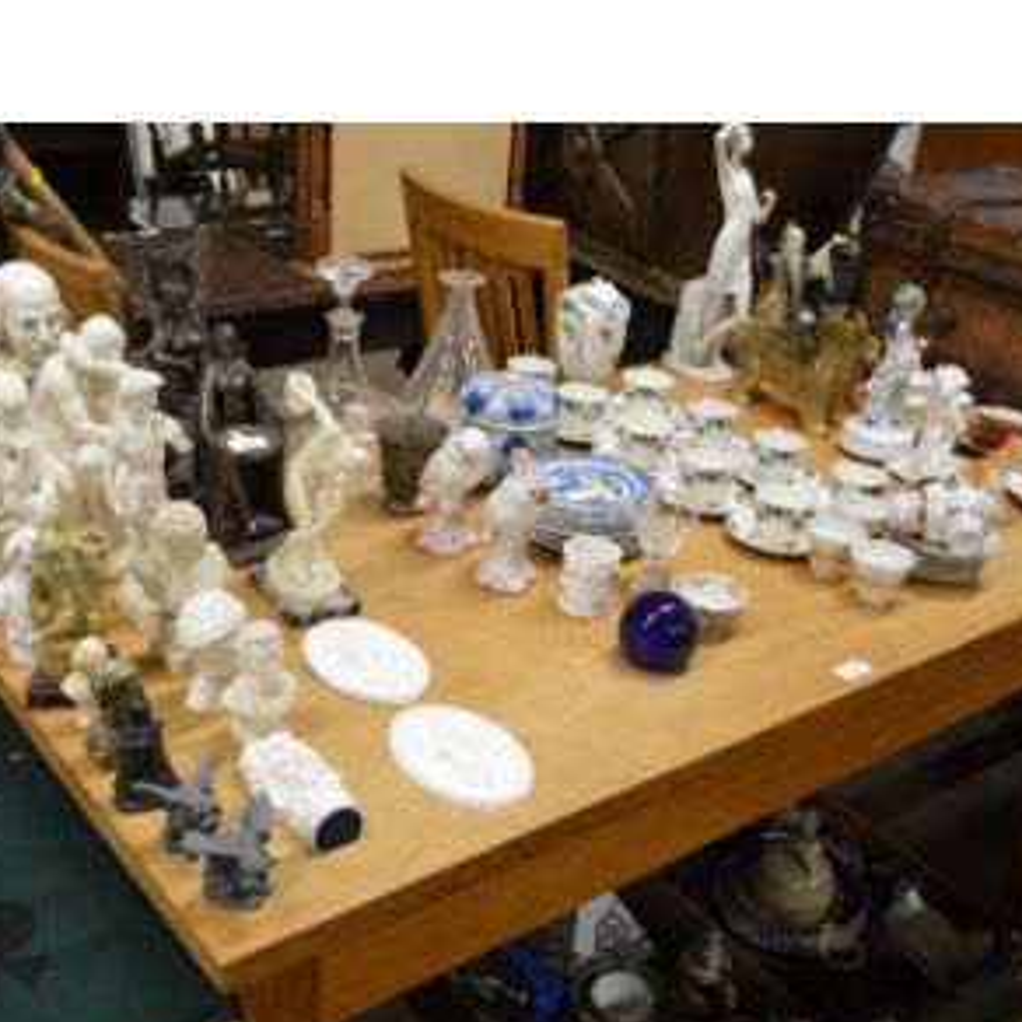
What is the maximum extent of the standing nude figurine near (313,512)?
Approximately 0.8 feet.

